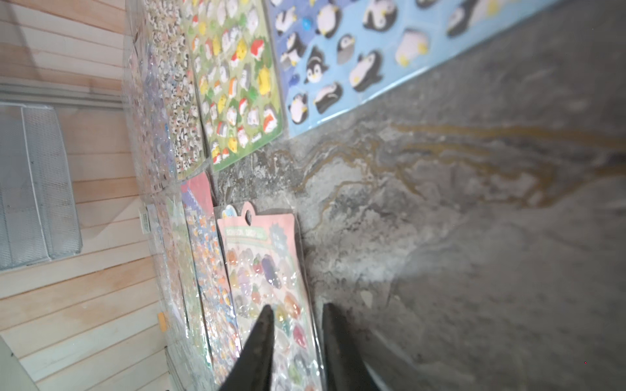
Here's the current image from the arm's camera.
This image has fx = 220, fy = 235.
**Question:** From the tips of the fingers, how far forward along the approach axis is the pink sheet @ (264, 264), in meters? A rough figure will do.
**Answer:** Around 0.04 m

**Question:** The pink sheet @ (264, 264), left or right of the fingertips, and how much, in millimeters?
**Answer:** 23 mm to the left

